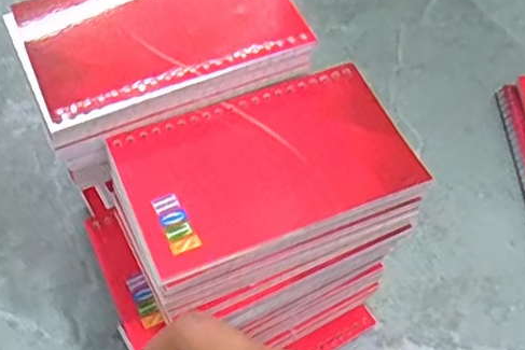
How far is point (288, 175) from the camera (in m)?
0.306
